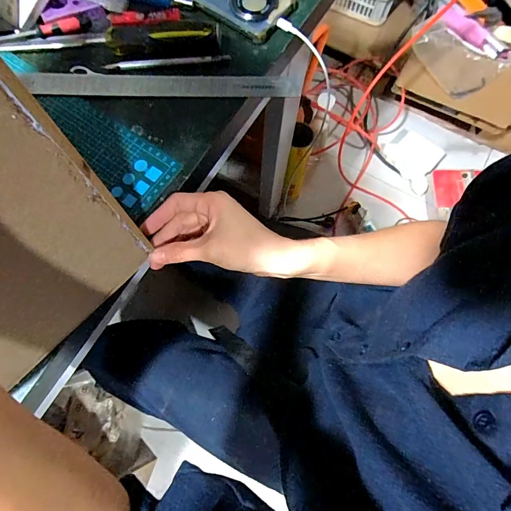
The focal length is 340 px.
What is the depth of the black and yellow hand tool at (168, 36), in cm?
39.2
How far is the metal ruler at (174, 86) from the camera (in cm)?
38.9
